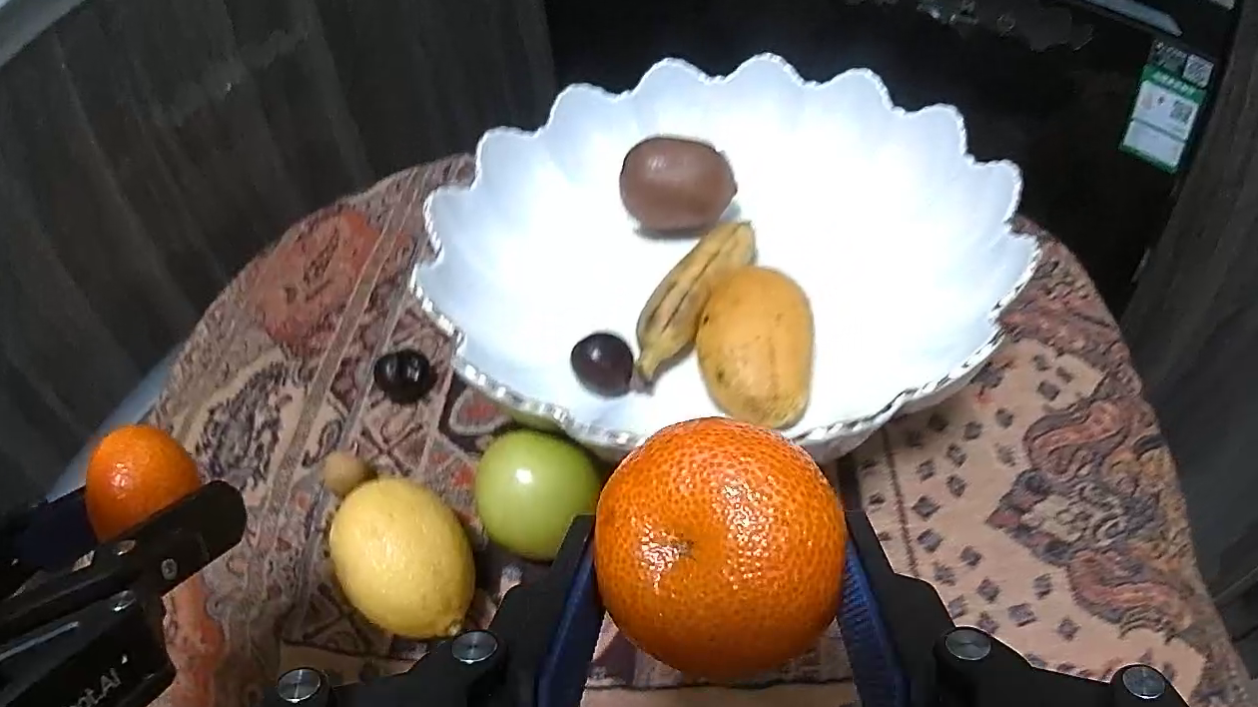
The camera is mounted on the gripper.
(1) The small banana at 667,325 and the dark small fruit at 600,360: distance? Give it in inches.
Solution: 1.3
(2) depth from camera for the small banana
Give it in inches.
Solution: 10.4
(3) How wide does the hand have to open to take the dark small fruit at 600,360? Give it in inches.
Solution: 1.1
